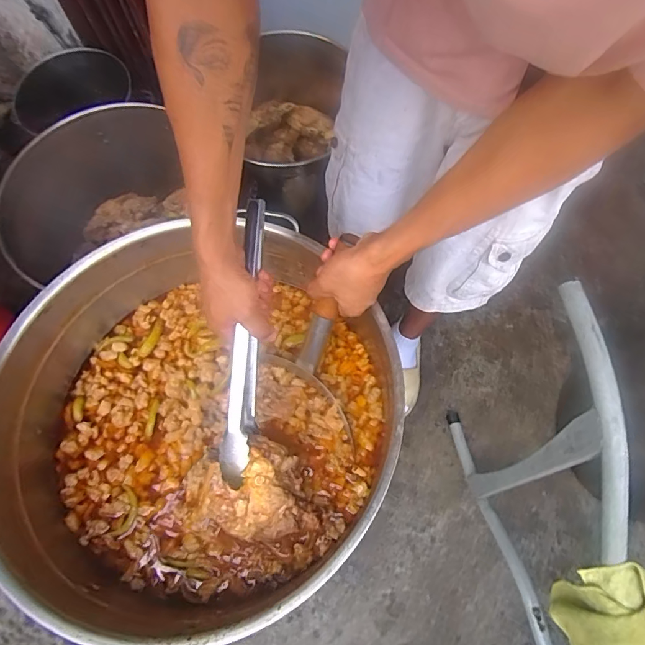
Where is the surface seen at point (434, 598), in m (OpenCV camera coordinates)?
(0.258, 0.626, 0.960)

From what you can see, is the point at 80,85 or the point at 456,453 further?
the point at 80,85

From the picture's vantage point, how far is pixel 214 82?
1.222ft

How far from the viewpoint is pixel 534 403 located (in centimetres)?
109.8

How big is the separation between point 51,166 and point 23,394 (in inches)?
22.10

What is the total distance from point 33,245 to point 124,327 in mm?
370

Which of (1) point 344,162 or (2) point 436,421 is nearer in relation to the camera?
(1) point 344,162

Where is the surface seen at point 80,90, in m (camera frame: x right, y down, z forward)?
(-0.704, -0.681, 1.286)

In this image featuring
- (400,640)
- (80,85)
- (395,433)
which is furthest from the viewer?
(80,85)

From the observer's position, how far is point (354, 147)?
648mm

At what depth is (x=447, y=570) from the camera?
0.980m

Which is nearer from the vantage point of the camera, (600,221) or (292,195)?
(292,195)

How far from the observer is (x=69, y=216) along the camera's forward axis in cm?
97.2

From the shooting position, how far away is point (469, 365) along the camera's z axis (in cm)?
114.1

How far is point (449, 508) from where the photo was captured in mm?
1021

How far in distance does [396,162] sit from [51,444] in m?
0.652

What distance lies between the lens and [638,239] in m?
1.243

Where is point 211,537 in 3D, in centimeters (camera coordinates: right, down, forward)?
(-14.8, 28.9, 58.9)

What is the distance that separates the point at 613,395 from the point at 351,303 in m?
0.332

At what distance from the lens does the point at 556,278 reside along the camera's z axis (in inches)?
49.34

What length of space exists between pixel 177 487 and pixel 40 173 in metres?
0.718

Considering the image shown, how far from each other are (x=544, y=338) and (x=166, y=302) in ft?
3.255

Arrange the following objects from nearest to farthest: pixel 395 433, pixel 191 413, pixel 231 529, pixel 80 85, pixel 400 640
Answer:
pixel 395 433
pixel 231 529
pixel 191 413
pixel 400 640
pixel 80 85
